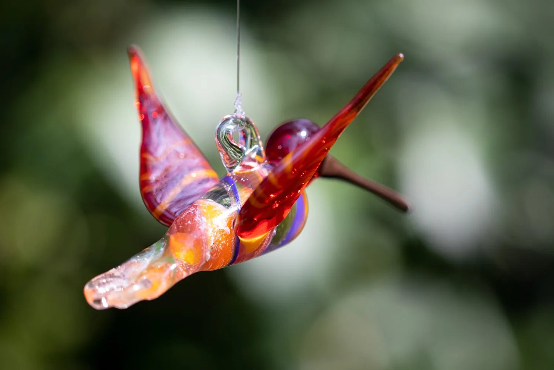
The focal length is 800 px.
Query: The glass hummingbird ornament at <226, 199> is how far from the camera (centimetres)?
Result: 18.5 centimeters.
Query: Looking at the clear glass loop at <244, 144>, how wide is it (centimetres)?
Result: 1.1 centimeters.
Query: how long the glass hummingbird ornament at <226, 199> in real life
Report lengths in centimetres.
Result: 9.0 centimeters.
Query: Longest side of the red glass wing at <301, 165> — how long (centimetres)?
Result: 5.2 centimeters.
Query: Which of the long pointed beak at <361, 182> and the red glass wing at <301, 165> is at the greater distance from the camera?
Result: The long pointed beak.
